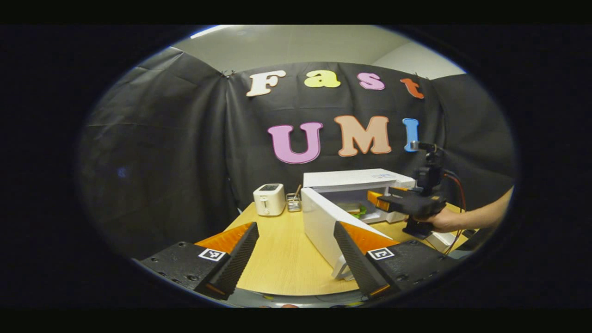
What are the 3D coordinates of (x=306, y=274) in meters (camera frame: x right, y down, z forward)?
(0.028, 0.323, 0.306)

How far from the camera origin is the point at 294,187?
87.6 cm

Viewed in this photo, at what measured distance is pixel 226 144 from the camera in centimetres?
83.6

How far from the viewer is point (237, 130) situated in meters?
0.822

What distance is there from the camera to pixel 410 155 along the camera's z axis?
2.555ft

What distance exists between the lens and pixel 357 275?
0.067 meters

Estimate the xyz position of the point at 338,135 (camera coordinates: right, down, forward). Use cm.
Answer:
(24.3, -22.4, 79.4)

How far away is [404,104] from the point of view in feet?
2.312

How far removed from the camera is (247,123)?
81.0cm

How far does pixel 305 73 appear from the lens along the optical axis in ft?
2.368

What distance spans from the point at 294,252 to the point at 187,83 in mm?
1033

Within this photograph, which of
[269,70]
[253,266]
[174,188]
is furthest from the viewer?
[269,70]

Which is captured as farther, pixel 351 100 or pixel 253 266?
pixel 351 100

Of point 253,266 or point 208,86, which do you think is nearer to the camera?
point 253,266

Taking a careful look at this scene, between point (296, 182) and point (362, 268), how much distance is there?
80.6 cm

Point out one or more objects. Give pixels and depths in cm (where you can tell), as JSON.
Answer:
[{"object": "small clear holder", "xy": [293, 202]}, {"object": "wooden table", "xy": [277, 249], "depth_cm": 43.8}, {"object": "microwave door", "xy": [323, 229]}, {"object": "white toaster", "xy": [269, 199], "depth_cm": 69.1}]

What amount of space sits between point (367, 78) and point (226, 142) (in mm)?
1034

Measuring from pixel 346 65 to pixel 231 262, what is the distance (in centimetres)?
110.9
